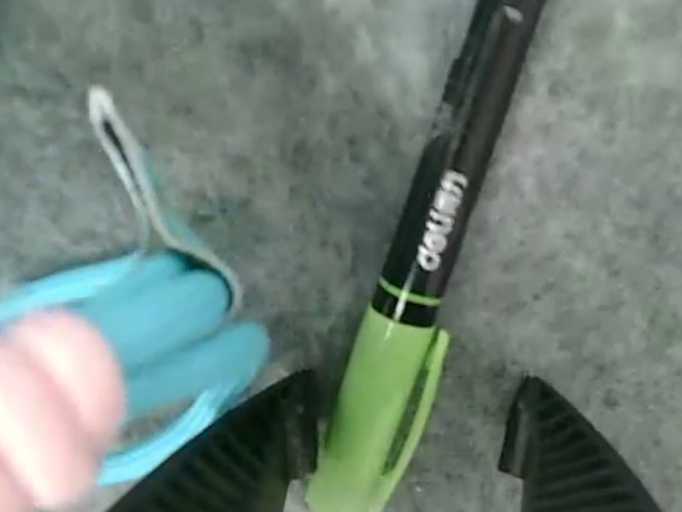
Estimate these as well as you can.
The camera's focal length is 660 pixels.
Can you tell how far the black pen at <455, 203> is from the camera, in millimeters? approx. 105 mm
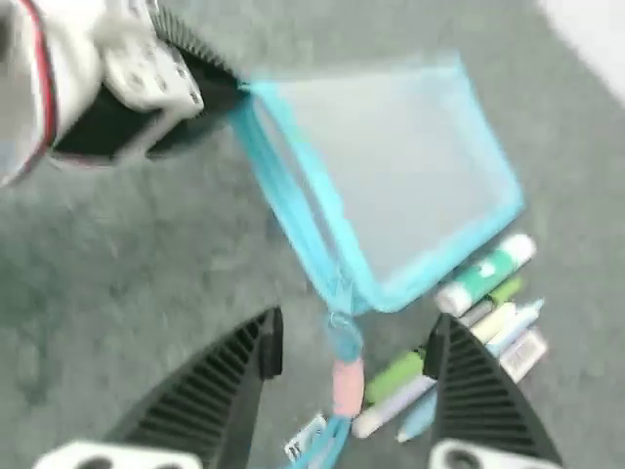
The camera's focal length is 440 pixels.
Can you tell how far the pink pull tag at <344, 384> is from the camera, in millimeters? approx. 261 mm
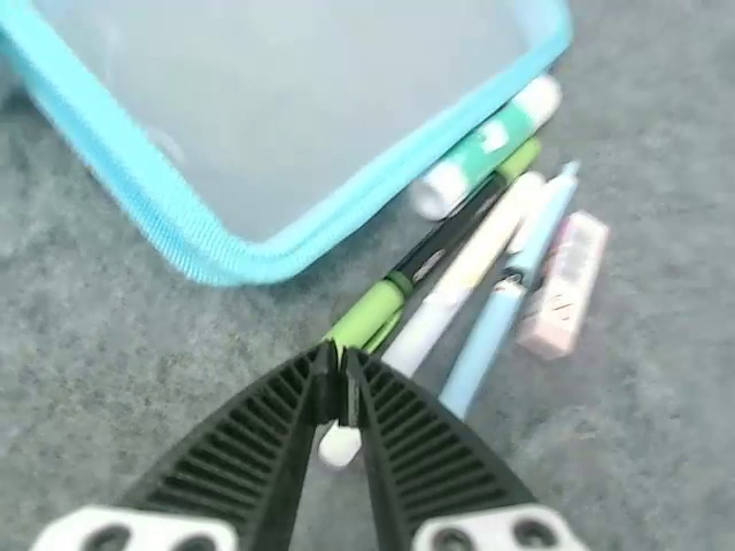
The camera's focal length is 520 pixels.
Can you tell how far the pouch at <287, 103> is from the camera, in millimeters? approx. 199 mm
